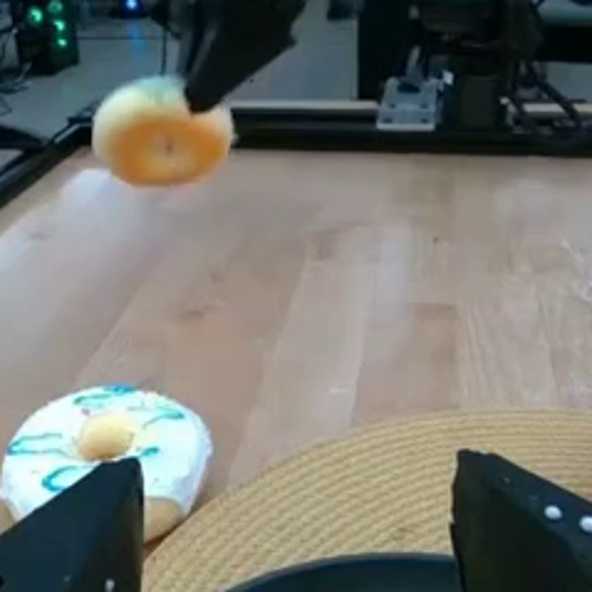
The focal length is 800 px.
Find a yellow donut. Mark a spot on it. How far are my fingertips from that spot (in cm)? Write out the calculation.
Where the fingertips would meet: pixel (291, 476), depth ≈ 11.0 cm
Yellow donut: pixel (174, 142), depth ≈ 48.8 cm
Ahead = object depth - fingertip depth = 48.8 - 11.0 = 37.8 cm
Right of the fingertips ≈ -3.6 cm
Down from the fingertips ≈ -13.7 cm
Total distance = sqrt(ahead^2 + right^2 + down^2) = sqrt(37.8^2 + (-3.6)^2 + (-13.7)^2) = 40.4 cm
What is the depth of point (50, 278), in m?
0.53
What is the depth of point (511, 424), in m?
0.37
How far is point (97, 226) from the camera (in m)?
0.60
